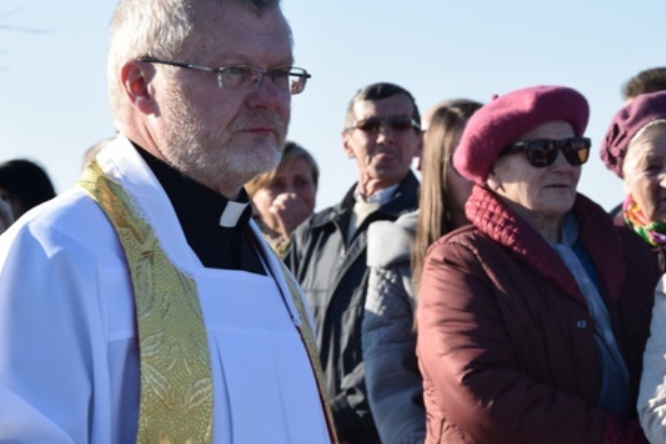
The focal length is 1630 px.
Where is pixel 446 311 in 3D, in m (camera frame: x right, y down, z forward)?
(0.33, 0.26, 4.75)

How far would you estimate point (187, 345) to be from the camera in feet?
9.81

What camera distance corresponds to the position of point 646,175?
5.34 m

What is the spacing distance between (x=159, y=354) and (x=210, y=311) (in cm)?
22

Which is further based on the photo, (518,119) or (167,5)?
(518,119)

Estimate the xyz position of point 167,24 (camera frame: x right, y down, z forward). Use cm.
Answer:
(-32, -38, 314)

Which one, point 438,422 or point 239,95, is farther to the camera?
point 438,422

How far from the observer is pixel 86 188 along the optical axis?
10.3 ft

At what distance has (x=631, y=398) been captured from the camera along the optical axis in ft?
15.6

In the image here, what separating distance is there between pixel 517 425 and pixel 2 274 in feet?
6.67

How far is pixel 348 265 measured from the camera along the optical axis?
6.19 metres

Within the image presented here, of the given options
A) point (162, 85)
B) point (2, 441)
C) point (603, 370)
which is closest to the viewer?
point (2, 441)

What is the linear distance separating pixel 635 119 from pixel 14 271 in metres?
3.08

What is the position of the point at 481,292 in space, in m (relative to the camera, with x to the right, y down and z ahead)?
(0.43, 0.20, 4.73)

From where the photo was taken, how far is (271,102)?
3.17 meters

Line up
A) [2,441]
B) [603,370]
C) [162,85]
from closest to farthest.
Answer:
[2,441] → [162,85] → [603,370]

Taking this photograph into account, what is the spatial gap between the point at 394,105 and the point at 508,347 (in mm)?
2139

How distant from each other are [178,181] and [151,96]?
0.18 metres

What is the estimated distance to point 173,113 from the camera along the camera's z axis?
3.15m

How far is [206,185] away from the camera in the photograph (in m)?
3.26

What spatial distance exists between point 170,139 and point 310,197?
4.87 metres

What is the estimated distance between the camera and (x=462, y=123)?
569 cm
